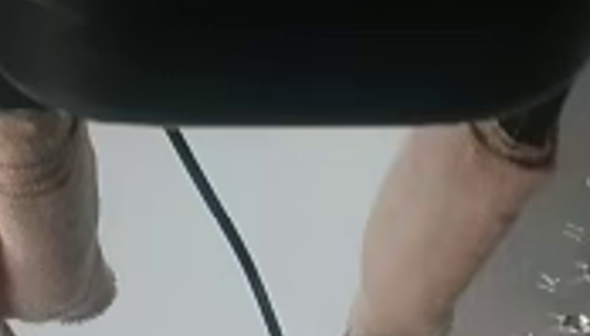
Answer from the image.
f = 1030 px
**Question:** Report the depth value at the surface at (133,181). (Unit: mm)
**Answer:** roughly 1177 millimeters

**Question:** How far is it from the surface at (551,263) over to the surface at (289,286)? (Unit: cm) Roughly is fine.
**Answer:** roughly 78 centimeters

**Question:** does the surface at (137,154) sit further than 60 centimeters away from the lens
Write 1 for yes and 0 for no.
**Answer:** 1

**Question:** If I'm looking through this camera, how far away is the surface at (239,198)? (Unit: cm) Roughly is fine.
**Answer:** roughly 116 centimeters

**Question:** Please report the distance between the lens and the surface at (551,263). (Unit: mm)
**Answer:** roughly 345 millimeters

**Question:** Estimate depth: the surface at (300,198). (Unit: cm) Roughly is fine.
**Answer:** roughly 116 centimeters

